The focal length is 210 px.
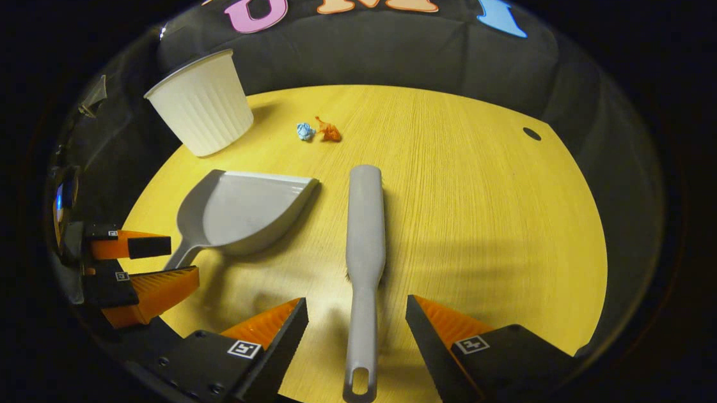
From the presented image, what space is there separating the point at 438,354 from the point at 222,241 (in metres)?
0.30

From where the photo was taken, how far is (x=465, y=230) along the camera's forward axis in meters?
0.23

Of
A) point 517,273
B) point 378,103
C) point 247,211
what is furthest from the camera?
point 378,103

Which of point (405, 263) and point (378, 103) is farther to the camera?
point (378, 103)

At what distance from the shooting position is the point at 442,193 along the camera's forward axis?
26.6cm

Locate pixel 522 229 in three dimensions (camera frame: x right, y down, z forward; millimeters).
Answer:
(232, 39, 218)

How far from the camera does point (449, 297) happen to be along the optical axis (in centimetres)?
18.2

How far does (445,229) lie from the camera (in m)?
0.23

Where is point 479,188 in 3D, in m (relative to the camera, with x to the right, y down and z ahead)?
(0.178, -0.024, 0.265)

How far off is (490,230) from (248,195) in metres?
0.36

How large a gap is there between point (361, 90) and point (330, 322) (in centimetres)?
59.6

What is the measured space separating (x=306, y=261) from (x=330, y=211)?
81 mm

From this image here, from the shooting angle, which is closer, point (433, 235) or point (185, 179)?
point (433, 235)

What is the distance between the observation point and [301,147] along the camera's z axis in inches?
13.97

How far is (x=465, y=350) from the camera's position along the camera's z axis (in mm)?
61

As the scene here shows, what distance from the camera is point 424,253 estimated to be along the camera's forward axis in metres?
0.22

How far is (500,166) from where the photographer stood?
0.29m
